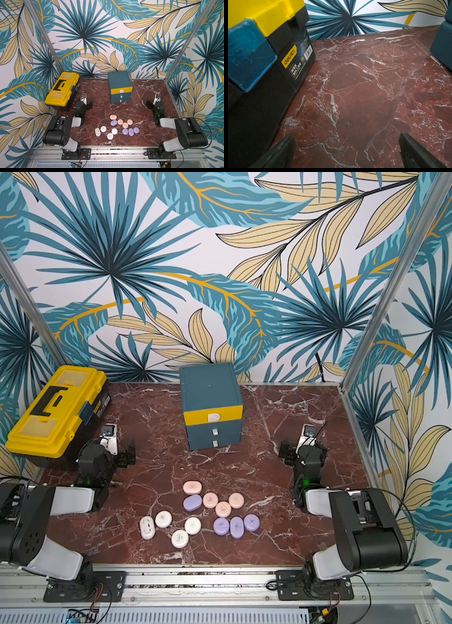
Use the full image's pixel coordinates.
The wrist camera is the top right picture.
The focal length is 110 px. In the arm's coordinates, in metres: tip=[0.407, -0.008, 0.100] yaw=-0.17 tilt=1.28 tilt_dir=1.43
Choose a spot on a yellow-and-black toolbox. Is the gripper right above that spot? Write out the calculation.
Yellow-and-black toolbox: at (233, 46)
Where the gripper would land: (352, 161)
Error right in the picture ≈ -0.116 m
Error up in the picture ≈ 0.070 m
Picture right, in the arm's axes = (cos(yaw), sin(yaw)) = (cos(-0.17), sin(-0.17)) = (0.986, -0.169)
Picture up, in the arm's axes = (-sin(yaw), cos(yaw)) = (0.169, 0.986)
Move = error right · picture right + error up · picture up = -0.116 · (0.986, -0.169) + 0.070 · (0.169, 0.986) = (-0.103, 0.089) m
Target = tip + move = (0.407, -0.008) + (-0.103, 0.089) = (0.304, 0.081) m
Length of the move = √((-0.103)² + 0.089²) = 0.136 m
Lined up (within 0.02 m)? 0.136 ≥ 0.02, so no
